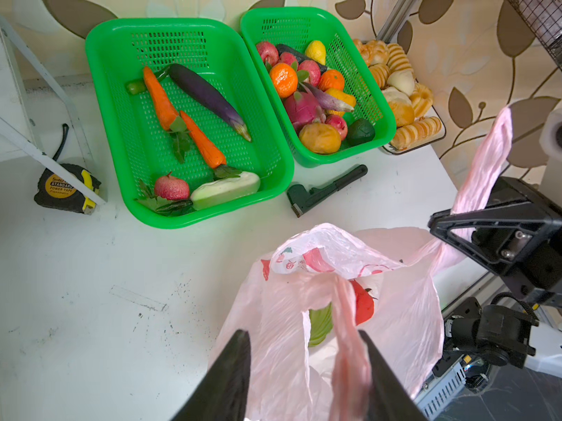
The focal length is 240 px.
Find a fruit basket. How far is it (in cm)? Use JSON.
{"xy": [128, 44], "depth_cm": 42.9}
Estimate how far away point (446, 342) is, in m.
0.494
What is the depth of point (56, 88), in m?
0.402
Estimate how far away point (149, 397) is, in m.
0.346
